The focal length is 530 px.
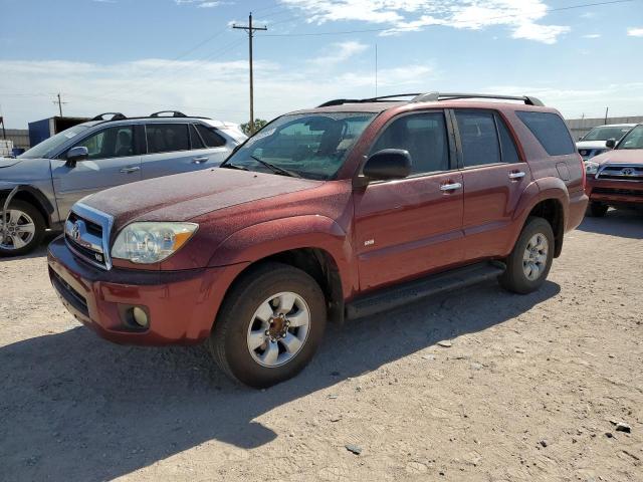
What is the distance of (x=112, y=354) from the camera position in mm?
3738

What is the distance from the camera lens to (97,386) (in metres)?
3.31

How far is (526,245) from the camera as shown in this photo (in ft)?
15.9

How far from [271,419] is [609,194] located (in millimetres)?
8366

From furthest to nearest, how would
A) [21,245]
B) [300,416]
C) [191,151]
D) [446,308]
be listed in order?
[191,151], [21,245], [446,308], [300,416]

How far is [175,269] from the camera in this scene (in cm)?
285

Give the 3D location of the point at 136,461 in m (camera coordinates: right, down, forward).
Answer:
(-0.90, 1.08, 2.58)

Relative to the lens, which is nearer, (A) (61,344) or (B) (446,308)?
(A) (61,344)

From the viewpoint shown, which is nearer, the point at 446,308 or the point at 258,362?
the point at 258,362

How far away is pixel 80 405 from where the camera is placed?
3084mm

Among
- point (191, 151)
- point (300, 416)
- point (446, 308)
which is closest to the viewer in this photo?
point (300, 416)

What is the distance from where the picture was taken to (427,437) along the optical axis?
2.77m

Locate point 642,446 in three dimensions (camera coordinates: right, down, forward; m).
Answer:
(1.64, 1.05, 2.70)

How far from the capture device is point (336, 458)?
8.53ft

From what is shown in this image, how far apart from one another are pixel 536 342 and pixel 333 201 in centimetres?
192

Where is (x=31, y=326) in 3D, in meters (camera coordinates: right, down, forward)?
(-2.32, 0.69, 4.23)

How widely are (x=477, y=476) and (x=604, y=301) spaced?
10.2 feet

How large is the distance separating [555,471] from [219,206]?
2196mm

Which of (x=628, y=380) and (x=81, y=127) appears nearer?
(x=628, y=380)

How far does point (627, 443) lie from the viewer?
2.72 m

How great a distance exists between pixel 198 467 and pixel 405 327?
7.07ft

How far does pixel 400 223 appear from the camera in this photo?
3740 millimetres

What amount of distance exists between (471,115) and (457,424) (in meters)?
2.64
